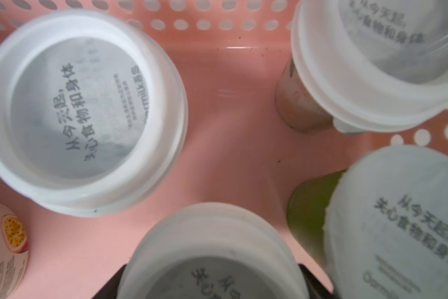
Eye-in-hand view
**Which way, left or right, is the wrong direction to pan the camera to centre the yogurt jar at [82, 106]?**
right

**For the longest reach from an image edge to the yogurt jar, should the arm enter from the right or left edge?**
right

